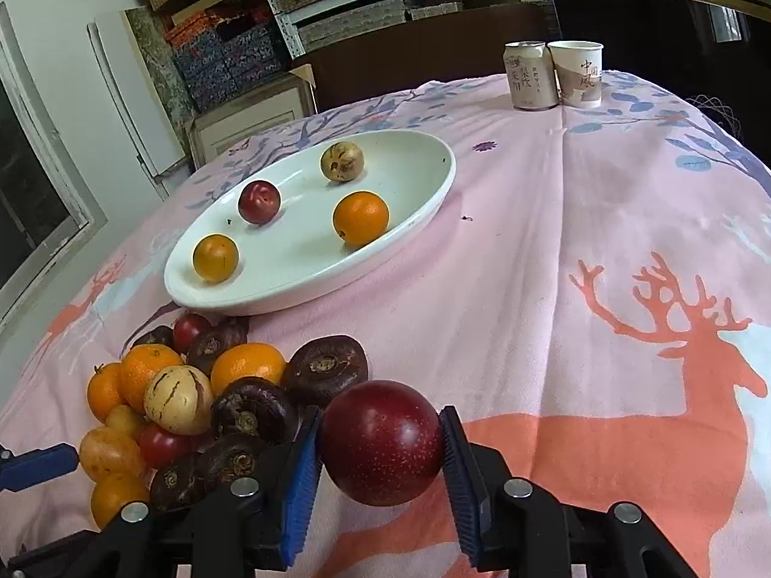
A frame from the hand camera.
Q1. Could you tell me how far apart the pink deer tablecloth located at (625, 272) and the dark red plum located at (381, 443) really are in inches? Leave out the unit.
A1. 6.6

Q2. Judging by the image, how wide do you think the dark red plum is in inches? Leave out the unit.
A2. 1.4

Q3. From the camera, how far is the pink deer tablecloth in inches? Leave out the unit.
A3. 6.9

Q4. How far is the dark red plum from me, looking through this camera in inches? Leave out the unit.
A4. 3.8

